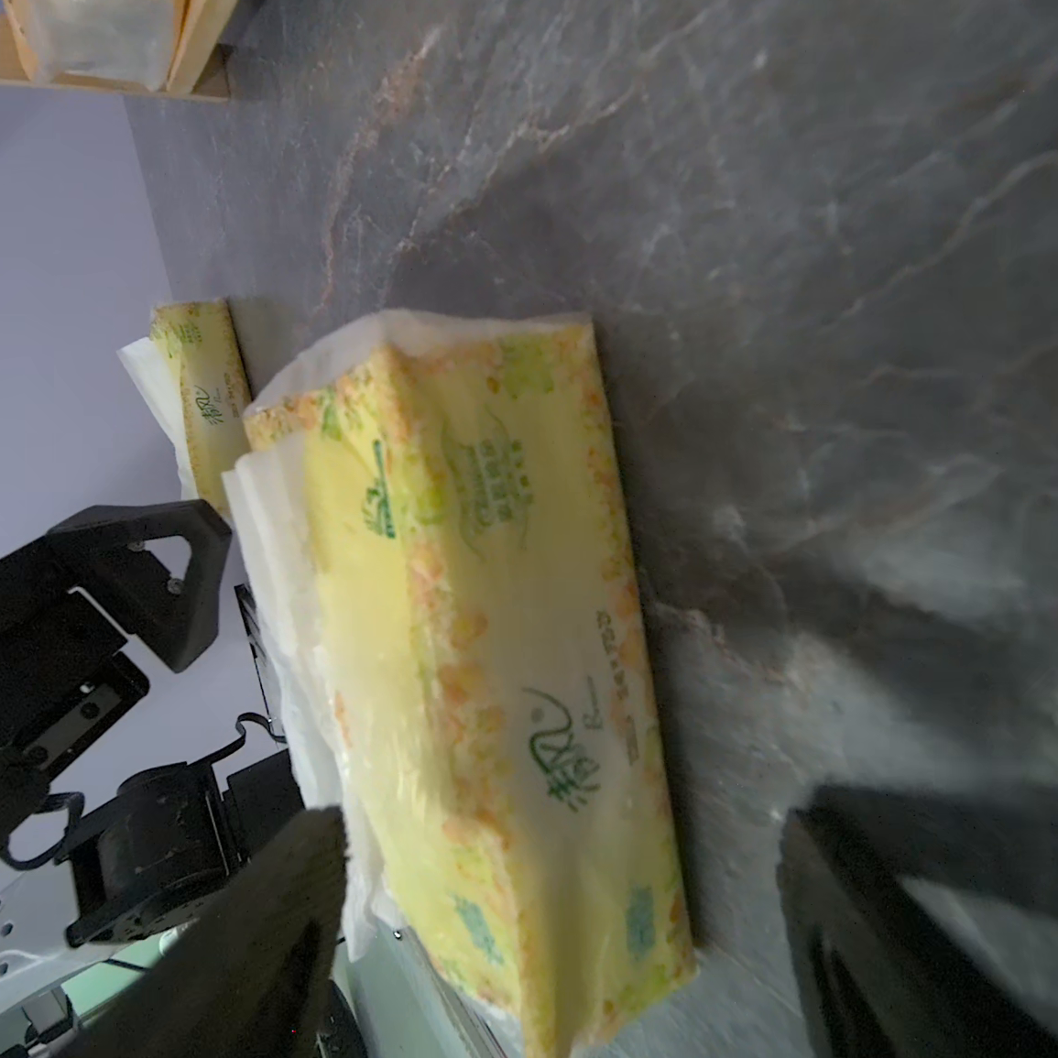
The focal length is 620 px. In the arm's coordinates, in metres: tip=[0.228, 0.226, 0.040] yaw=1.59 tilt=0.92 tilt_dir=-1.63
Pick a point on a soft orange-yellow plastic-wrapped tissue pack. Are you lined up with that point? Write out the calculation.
Soft orange-yellow plastic-wrapped tissue pack: pixel (427, 504)
Going straight down, the gripper lands at: (558, 852)
Gap right in the image ≈ -0.022 m
Gap up in the image ≈ 0.049 m
Image right, in the arm's axes = (cos(yaw), sin(yaw)) = (cos(1.59), sin(1.59)) = (-0.019, 1.000)
Image up, in the arm's axes = (-sin(yaw), cos(yaw)) = (-1.000, -0.019)
Move = gap right * image right + gap up * image up = -0.022 * (-0.019, 1.000) + 0.049 * (-1.000, -0.019) = (-0.049, -0.023) m
Goal = tip + move = (0.228, 0.226) + (-0.049, -0.023) = (0.179, 0.203) m
Distance to move = sqrt((-0.049)^2 + (-0.023)^2) = 0.054 m
Lined up (within 0.02 m)? 0.054 >= 0.02, so no
